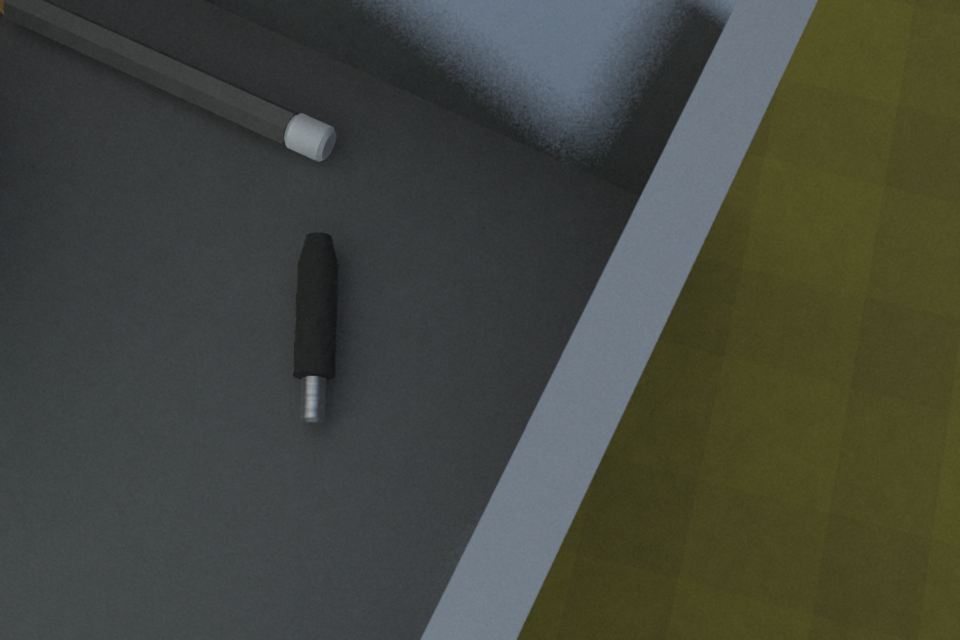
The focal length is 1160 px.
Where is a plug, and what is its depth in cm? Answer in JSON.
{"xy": [315, 324], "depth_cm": 25.6}
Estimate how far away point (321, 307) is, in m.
0.26
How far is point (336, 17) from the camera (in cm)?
26.7
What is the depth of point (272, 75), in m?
0.29
